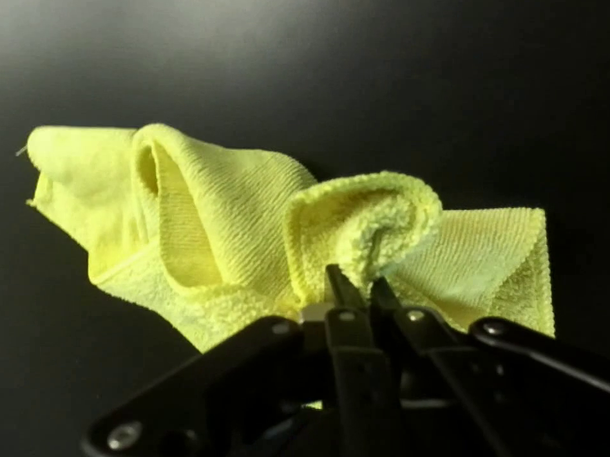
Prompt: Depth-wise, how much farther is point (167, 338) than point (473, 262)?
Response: Point (167, 338) is 13.4 centimeters farther back.

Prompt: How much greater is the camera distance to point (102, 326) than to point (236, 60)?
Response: 10.0 centimeters more distance.

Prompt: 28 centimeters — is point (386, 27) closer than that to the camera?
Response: yes

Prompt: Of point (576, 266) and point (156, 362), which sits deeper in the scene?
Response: That would be point (156, 362).

